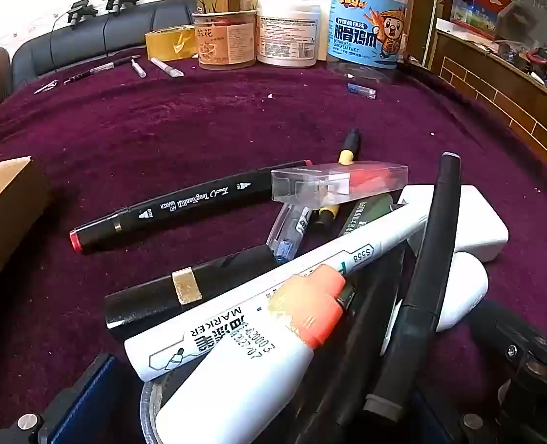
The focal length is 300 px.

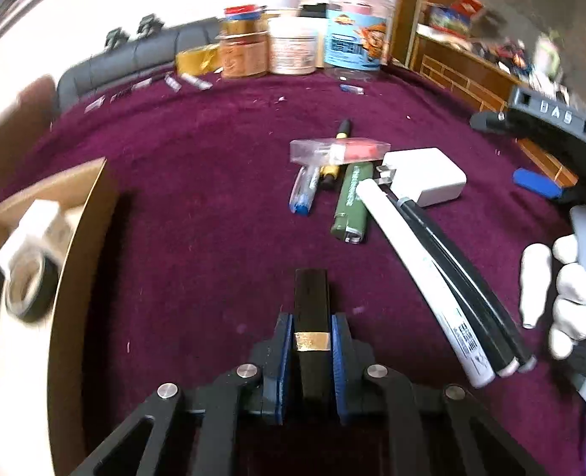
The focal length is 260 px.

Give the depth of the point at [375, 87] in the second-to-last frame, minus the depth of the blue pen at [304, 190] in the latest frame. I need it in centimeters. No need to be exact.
16 centimeters
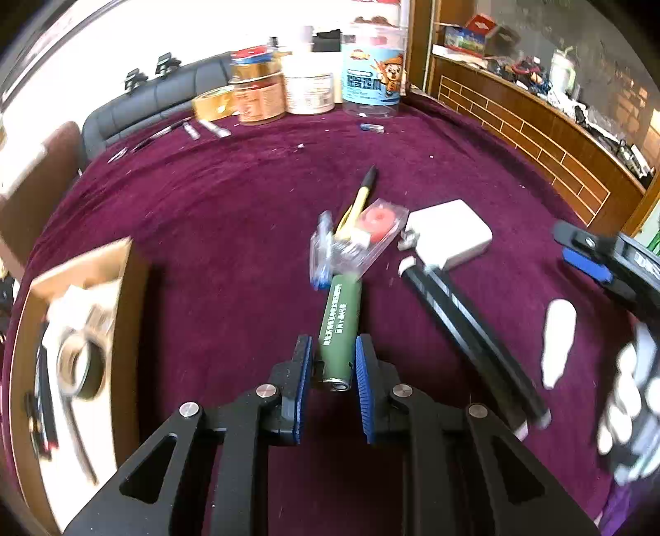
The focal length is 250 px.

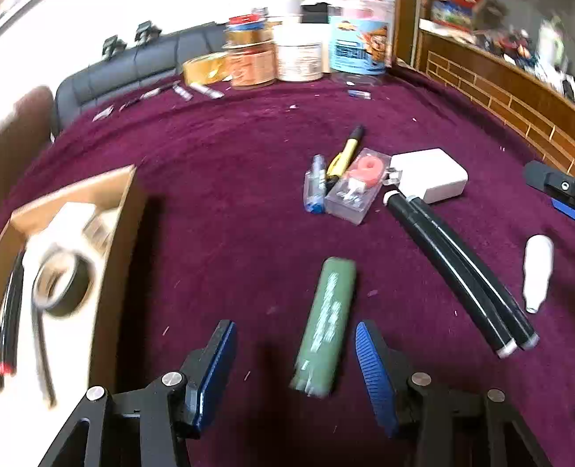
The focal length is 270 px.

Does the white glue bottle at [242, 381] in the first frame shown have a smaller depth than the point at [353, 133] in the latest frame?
yes
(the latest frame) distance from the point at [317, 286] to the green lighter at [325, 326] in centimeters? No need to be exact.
approximately 3 centimeters
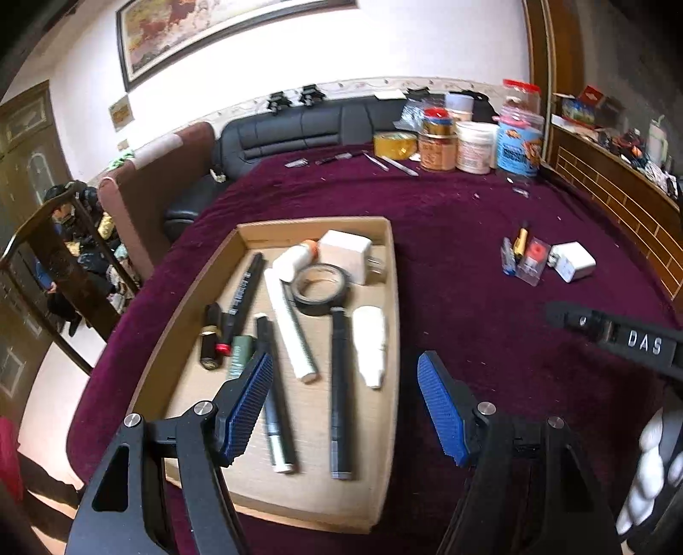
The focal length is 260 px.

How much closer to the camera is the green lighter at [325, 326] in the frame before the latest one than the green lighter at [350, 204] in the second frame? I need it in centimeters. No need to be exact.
3 centimeters
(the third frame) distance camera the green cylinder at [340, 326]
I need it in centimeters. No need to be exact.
approximately 13 centimeters
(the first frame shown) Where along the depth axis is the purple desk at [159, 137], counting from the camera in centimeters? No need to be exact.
approximately 22 centimeters
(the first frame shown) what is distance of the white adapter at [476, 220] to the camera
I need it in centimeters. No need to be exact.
approximately 14 centimeters
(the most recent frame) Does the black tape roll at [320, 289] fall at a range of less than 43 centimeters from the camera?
yes
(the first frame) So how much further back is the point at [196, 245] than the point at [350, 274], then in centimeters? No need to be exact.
approximately 3 centimeters
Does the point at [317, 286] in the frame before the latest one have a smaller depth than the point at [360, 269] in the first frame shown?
no
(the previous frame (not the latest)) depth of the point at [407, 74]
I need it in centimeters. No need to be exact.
approximately 39 centimeters
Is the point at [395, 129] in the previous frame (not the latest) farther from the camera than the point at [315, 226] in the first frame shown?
yes
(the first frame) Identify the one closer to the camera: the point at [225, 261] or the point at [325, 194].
the point at [225, 261]
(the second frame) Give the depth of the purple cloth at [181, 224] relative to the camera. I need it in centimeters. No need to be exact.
approximately 17 centimeters
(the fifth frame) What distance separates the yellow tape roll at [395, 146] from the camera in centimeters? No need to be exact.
approximately 55 centimeters
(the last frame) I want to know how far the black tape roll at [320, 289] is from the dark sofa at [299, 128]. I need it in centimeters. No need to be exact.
approximately 140 centimeters
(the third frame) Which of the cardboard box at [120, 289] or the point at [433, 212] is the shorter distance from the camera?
the cardboard box at [120, 289]
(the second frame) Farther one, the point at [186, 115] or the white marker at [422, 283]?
the point at [186, 115]
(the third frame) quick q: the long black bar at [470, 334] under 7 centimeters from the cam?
no
